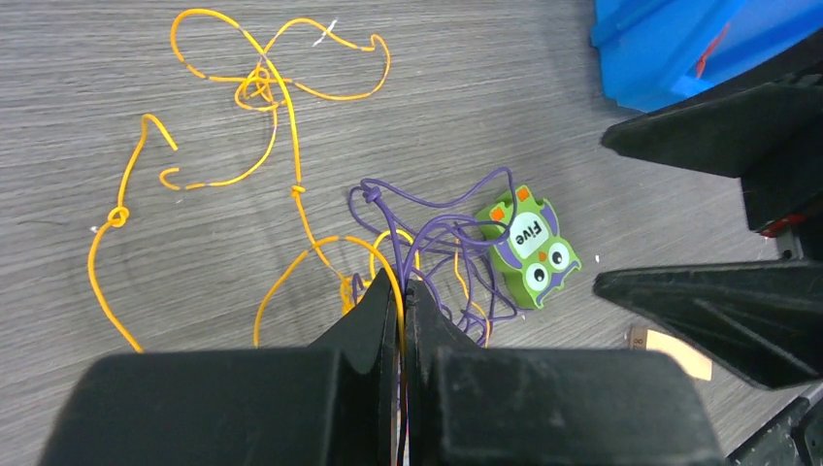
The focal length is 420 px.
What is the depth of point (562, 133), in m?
0.311
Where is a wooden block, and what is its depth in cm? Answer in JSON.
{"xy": [646, 339], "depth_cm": 30.1}
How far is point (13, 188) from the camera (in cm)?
17.7
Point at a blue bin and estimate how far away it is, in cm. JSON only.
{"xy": [652, 34], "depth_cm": 28.6}
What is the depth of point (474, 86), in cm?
28.4
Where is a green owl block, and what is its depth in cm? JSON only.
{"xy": [536, 259], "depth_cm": 26.2}
